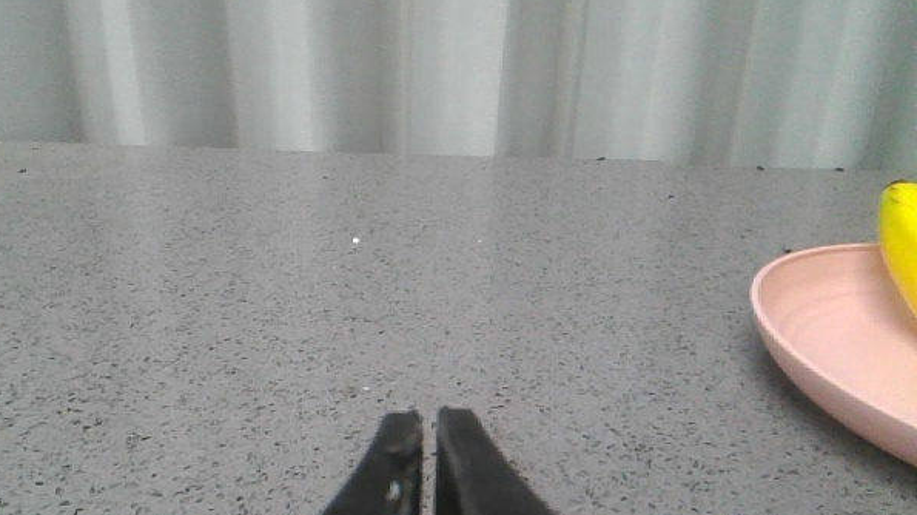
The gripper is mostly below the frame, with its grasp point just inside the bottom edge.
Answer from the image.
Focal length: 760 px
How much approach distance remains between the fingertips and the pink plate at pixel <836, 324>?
approximately 0.217 m
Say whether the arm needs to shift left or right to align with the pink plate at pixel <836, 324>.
right
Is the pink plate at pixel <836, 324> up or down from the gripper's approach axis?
down
